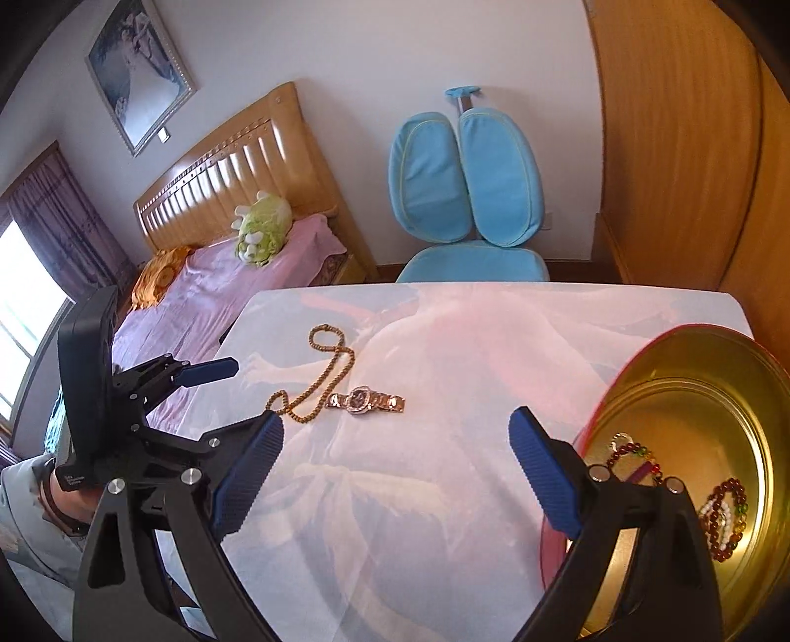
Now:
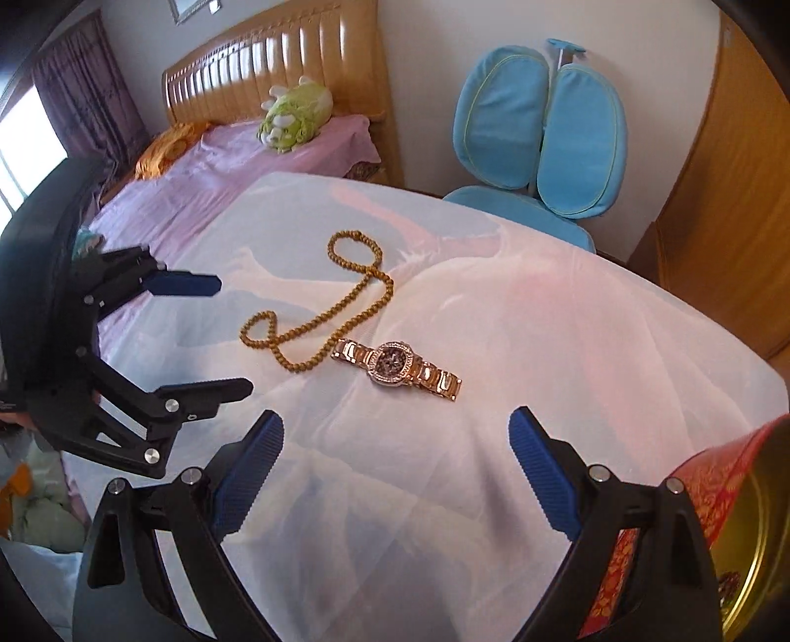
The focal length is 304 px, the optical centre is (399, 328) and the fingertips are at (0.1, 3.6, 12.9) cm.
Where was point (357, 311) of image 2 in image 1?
[335, 376]
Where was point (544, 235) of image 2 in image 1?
[451, 284]
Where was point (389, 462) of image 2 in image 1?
[371, 459]
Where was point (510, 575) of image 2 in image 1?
[469, 517]
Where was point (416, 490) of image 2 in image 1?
[392, 472]
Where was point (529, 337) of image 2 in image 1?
[446, 359]
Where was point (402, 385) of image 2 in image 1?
[367, 410]
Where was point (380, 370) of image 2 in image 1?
[353, 405]
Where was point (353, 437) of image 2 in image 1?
[346, 449]
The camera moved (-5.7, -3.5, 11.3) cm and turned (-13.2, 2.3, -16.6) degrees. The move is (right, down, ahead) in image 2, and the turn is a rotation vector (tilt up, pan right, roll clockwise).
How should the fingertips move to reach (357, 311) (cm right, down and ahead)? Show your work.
Match in image 1: (335, 376)
Lens distortion: small
Corrected for the turn = (335, 376) rotated by (13.2, -2.3, 16.6) degrees = (321, 284)
Parallax in x = 321 - 357 = -36 px
Pixels from centre = 321 - 399 = -78 px
Depth = (focal length · move right - pixels from centre · move ahead) / parallax = (304 · (-5.7) - (-78) · 11.3) / (-36) = (-1732.8 - (-881.4)) / (-36) = -851.4 / (-36) = 23.6 cm
Right of the camera = (x - centre x) · depth / focal length = (357 - 399) · 23.6 / 304 = -3.3 cm
Down from the camera = (y - centre y) · depth / focal length = (311 - 328) · 23.6 / 304 = -1.3 cm
Offset = (right, down, depth) - fingertips = (-3.3, -1.3, 23.6) - (0.1, 3.6, 12.9) = (-3.4, -4.9, 10.7) cm
Between the fingers? no
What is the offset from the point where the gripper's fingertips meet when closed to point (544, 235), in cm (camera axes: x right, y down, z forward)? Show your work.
Match in image 1: (451, 284)
Lens distortion: too large to triangulate
Estimated depth ≈ 24.6 cm
Right of the camera ≈ 13.3 cm
Down from the camera ≈ -8.5 cm
Offset = (right, down, depth) - fingertips = (13.3, -8.5, 24.6) - (0.1, 3.6, 12.9) = (13.2, -12.1, 11.7) cm
Between the fingers? no
